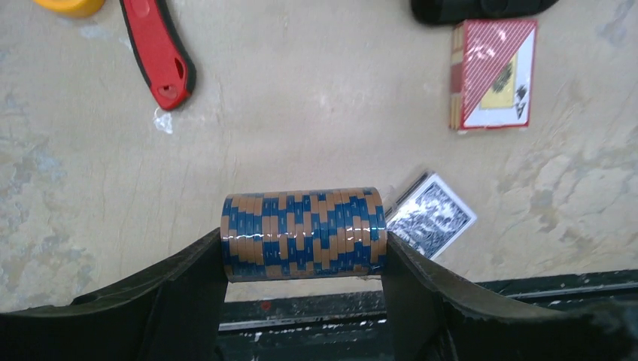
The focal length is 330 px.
Between point column 89, row 42 and point column 253, row 94, how far is it? Measure in centimeters. approx. 13.9 centimetres
Work out how far point column 89, row 42 is from the camera's viewpoint. Measure in centimeters. approx. 26.5 centimetres
Please report the distance between the lens and point column 461, row 211. Measure in centimeters. approx. 30.6 centimetres
